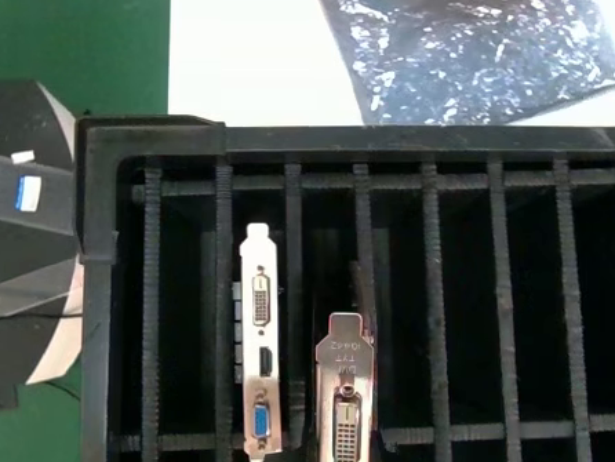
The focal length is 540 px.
Q: How far back from the lens is the spot at pixel (611, 6)?
A: 45.4 centimeters
Q: How far is the spot at pixel (244, 295) from the spot at pixel (36, 283)?
A: 71.3 centimeters
Q: What's the distance between the spot at pixel (24, 388) and the spot at pixel (109, 200)?
A: 95.8 centimeters
Q: Depth to the spot at pixel (244, 295), please.
A: 27.9 centimeters
Q: Distance, the spot at pixel (213, 170) to the spot at pixel (611, 6)?
A: 37.5 centimeters
Q: How far from the camera would you say the spot at pixel (36, 283) is?
A: 86.5 centimeters
